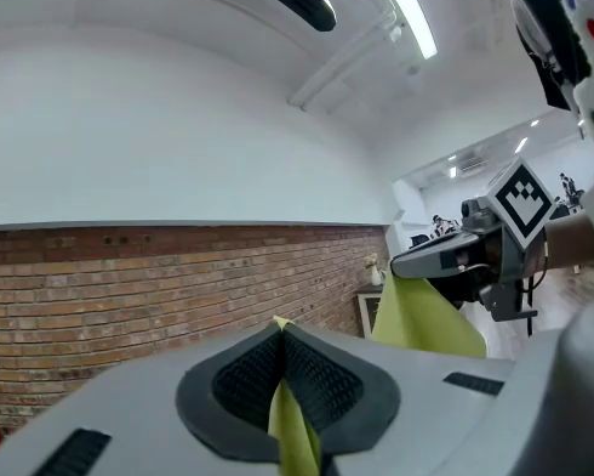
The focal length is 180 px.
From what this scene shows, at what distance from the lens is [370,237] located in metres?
2.45

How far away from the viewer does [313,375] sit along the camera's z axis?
7.6 cm

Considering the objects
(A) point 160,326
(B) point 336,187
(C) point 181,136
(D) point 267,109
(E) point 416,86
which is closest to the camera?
(A) point 160,326

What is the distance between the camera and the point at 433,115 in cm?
225.3

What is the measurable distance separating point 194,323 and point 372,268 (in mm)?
1653

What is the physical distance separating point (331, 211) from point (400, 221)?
6.630 ft

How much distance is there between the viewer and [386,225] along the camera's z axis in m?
2.82

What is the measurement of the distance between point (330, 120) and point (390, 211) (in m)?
1.71

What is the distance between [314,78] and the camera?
1.51 m

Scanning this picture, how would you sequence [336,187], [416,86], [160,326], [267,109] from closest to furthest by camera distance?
[160,326] < [267,109] < [336,187] < [416,86]

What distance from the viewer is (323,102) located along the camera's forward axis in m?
2.19

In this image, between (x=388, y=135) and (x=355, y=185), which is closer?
(x=355, y=185)

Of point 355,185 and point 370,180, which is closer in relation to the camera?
point 355,185

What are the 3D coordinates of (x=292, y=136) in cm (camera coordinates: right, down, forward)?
(-2.8, -89.9, 149.4)

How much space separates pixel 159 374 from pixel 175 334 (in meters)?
0.95

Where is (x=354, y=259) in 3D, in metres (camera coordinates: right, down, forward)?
(0.643, 0.237, 2.001)

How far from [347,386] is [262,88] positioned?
6.582 feet

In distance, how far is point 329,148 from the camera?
6.252 feet

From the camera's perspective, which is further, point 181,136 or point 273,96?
point 273,96

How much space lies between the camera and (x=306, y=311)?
1.33 m

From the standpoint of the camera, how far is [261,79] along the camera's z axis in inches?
56.35

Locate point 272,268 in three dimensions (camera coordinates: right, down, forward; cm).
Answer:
(-16.7, 21.0, 121.3)

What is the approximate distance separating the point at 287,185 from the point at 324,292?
923 millimetres
